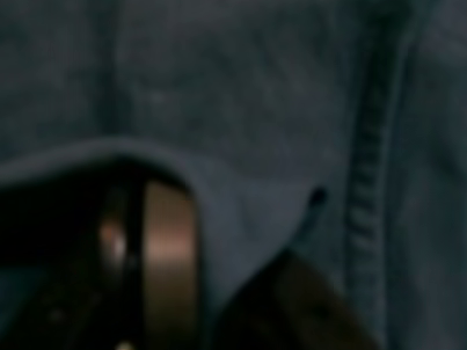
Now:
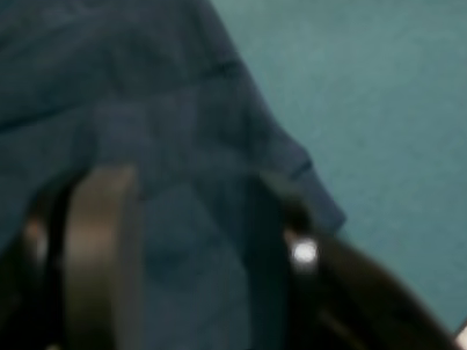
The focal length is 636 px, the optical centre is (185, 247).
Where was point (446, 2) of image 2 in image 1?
out of view
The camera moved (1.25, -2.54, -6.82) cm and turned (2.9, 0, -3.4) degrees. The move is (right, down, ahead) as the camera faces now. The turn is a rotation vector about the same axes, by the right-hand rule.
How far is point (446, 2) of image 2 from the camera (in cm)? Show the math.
Match in image 1: out of view, so can't triangulate
Depth by eye ≈ 22.5 cm
